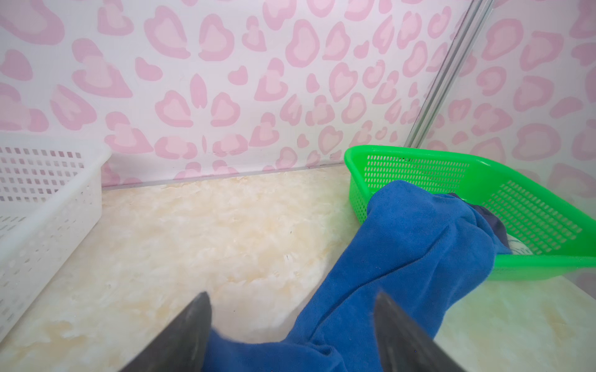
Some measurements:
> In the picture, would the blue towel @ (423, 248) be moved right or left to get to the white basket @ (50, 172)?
left
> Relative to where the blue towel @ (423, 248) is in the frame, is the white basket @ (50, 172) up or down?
up
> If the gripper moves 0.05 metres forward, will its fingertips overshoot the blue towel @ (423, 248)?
no
